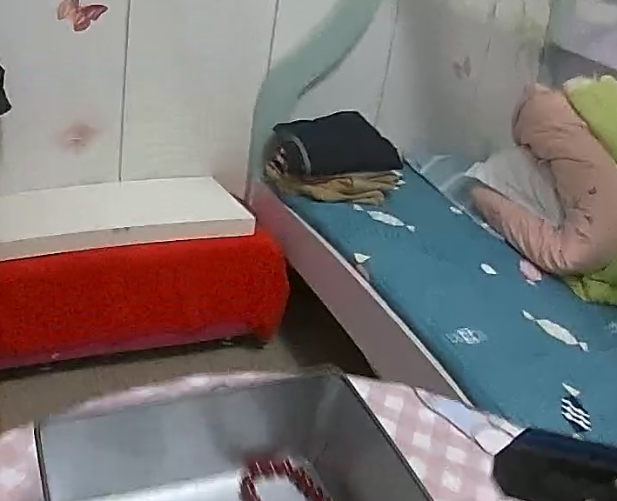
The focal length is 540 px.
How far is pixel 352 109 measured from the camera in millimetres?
1683

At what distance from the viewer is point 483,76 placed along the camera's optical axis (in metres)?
1.844

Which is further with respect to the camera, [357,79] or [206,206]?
[357,79]

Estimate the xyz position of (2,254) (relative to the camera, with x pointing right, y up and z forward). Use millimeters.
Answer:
(-663, 17, 1053)

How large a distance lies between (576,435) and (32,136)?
1406 mm

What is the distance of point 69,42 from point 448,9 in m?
1.183

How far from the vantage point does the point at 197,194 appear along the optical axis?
143.1cm

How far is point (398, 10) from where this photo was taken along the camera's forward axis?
1.589 m

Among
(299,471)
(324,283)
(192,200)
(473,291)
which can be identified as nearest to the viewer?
(299,471)

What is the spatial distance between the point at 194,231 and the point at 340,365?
0.579 meters

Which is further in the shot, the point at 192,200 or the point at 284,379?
the point at 192,200

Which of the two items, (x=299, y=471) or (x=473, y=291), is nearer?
(x=299, y=471)

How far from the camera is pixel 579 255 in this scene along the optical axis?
4.300 feet

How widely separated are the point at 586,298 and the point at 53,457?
1.431 meters

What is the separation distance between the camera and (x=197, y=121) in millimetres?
1488

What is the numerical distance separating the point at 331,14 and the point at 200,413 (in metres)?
1.496

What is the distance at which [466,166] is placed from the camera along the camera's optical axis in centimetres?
181.5

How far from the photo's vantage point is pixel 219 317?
1.374 m

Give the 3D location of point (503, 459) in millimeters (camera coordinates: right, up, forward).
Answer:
(66, -62, 158)

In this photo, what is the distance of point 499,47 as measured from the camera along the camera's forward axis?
5.960 feet

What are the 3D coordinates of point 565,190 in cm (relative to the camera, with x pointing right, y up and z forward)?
(71.7, 20.0, 137.9)

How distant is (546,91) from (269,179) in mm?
891

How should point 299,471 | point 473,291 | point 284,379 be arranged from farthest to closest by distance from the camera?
1. point 473,291
2. point 299,471
3. point 284,379
